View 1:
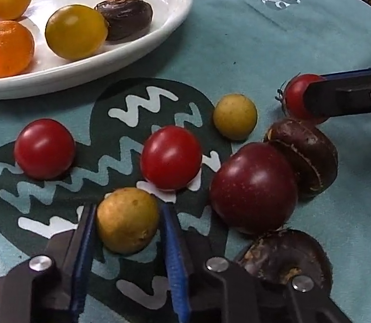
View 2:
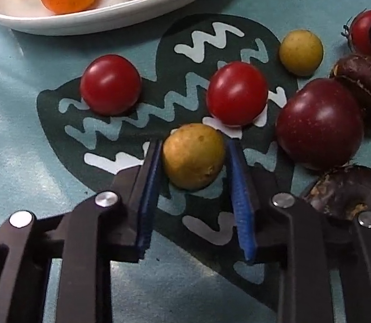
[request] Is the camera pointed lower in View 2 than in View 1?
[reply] yes
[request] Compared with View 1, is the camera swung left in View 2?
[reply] yes
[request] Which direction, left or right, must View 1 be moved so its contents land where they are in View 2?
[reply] right
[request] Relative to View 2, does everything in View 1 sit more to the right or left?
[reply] left
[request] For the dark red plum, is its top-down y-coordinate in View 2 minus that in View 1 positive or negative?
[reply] negative
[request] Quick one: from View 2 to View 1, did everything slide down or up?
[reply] down
